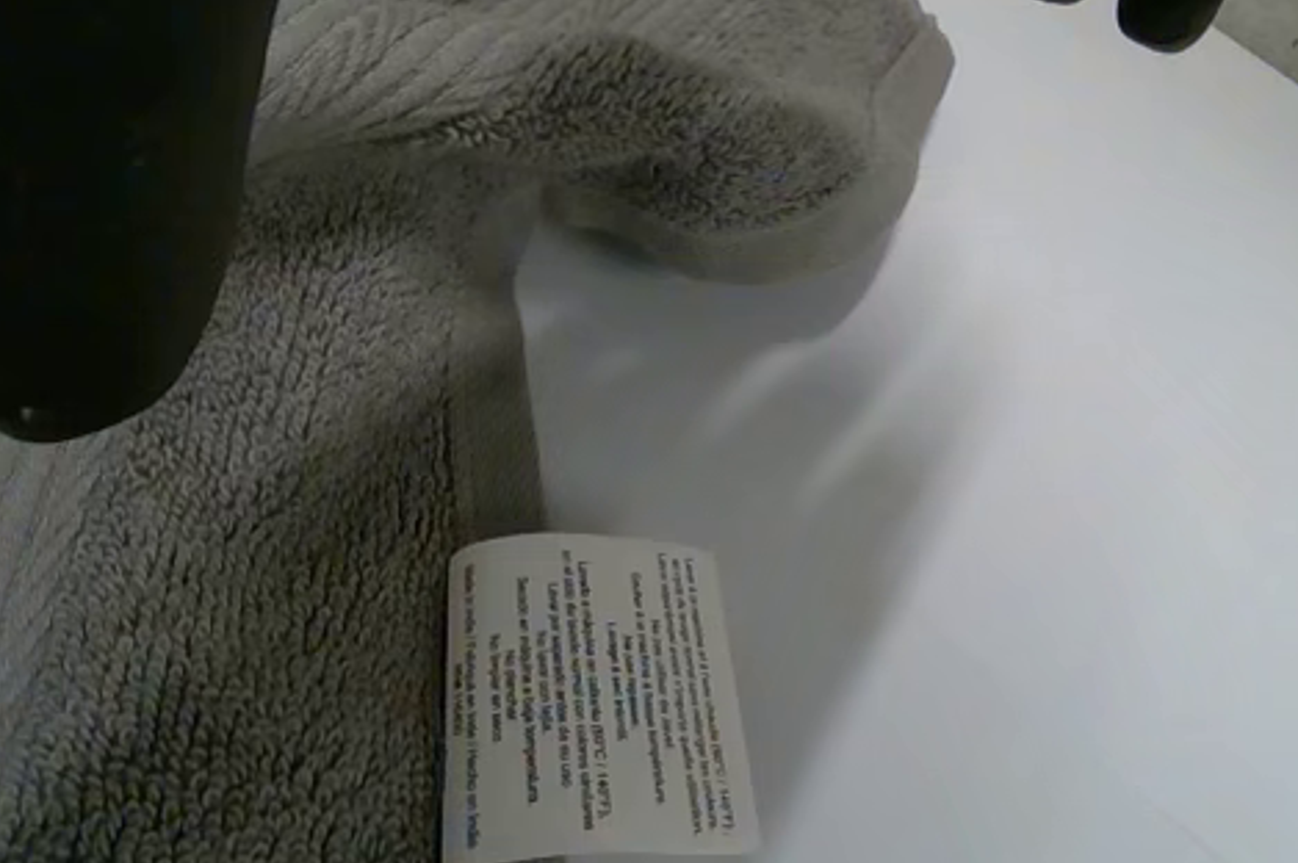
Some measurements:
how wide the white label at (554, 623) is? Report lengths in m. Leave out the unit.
0.044
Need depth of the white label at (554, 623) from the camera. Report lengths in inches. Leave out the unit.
6.3
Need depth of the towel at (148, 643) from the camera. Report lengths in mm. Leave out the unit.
137
